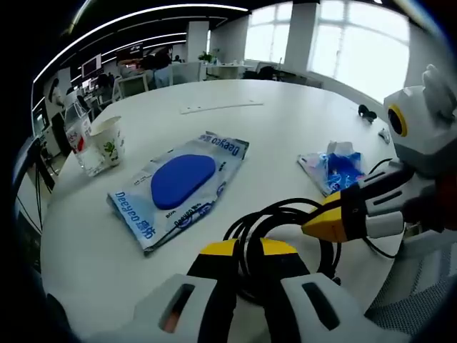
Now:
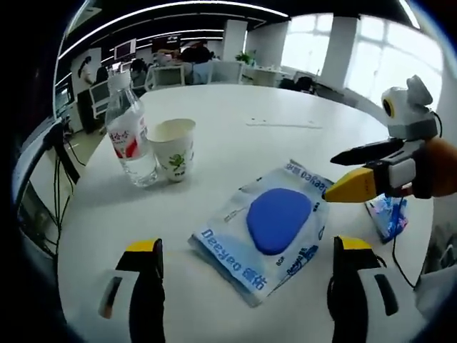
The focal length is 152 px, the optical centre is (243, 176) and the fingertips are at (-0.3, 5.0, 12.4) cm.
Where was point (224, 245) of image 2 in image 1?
[130, 202]
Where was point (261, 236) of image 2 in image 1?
[158, 194]
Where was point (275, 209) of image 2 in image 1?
[176, 171]
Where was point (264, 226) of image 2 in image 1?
[163, 185]
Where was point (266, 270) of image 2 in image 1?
[156, 222]
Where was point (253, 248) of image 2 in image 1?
[152, 204]
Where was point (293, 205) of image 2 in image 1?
[195, 167]
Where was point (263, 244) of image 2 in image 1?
[158, 200]
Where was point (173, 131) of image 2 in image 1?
[106, 126]
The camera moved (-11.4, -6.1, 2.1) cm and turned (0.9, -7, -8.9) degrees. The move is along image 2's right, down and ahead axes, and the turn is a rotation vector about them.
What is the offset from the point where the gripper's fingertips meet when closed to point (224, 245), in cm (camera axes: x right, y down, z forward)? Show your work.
In image 1: (130, 202)
Lens distortion: too large to triangulate
Depth ≈ 15.7 cm
Right of the camera ≈ -2.1 cm
Down from the camera ≈ 7.7 cm
Offset = (right, down, depth) - fingertips = (-2.1, 7.7, 15.7) - (-0.3, 5.0, 12.4) = (-1.8, 2.7, 3.3) cm
If I closed now, would that point be between the fingertips? no
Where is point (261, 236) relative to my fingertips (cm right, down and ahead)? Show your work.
In image 1: (158, 194)
Lens distortion: too large to triangulate
Depth ≈ 16.9 cm
Right of the camera ≈ 2.2 cm
Down from the camera ≈ 7.1 cm
Offset = (right, down, depth) - fingertips = (2.2, 7.1, 16.9) - (-0.3, 5.0, 12.4) = (2.5, 2.1, 4.5) cm
If I closed now, would that point be between the fingertips? no
